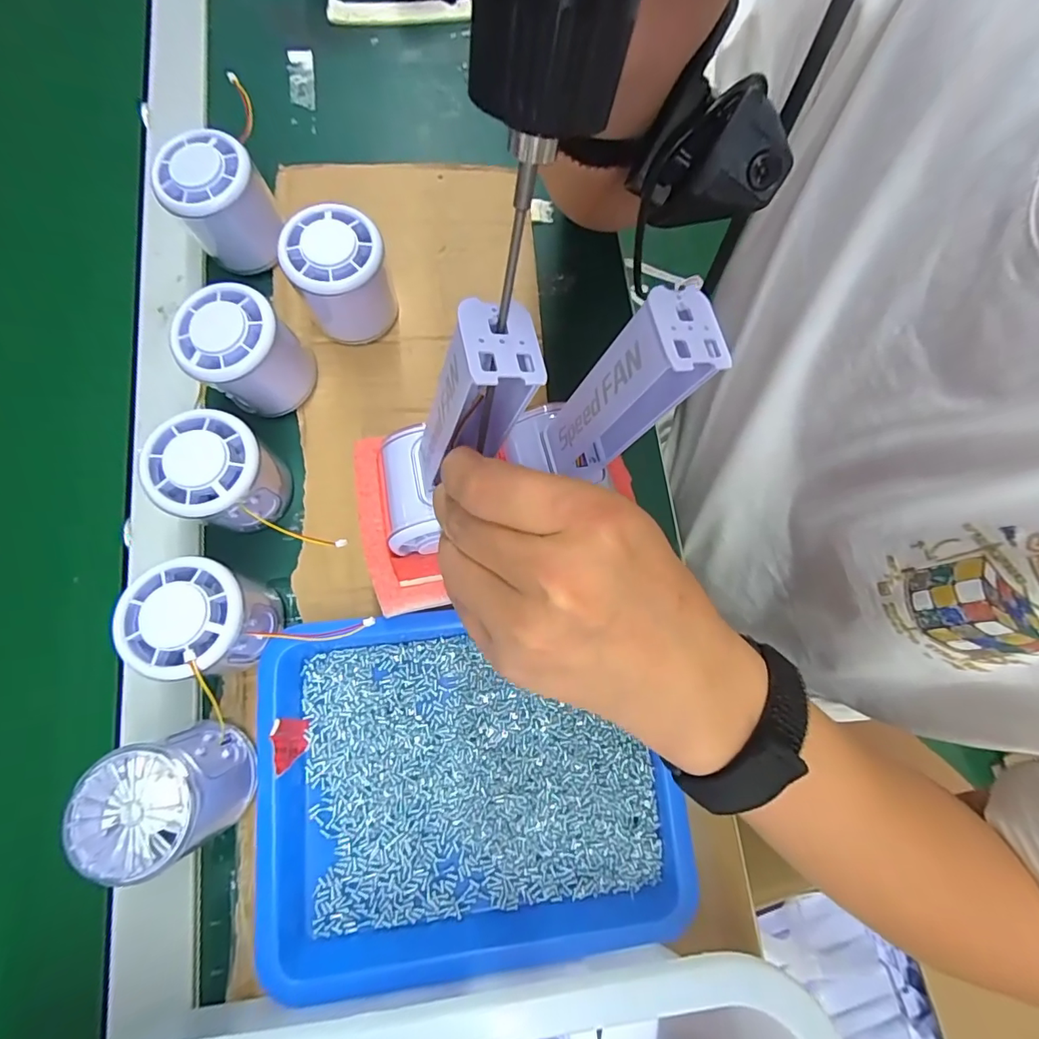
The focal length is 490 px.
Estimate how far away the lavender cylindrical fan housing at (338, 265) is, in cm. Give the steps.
Opposite edges: (337, 203), (338, 341)
Real size ≈ 8.5 cm
Size in the image = √((338 − 337)² + (341 − 203)²) = 138 px
Distance from the camera = focal length × real size / size in the image = 490 × 8.5 / 138 = 30.2 cm
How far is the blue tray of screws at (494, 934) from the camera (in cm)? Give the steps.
Opposite edges: (256, 814), (687, 814)
Real size ≈ 22.8 cm
Size in the image = 687 − 256 = 431 px
Distance from the camera = focal length × real size / size in the image = 490 × 22.8 / 431 = 25.9 cm
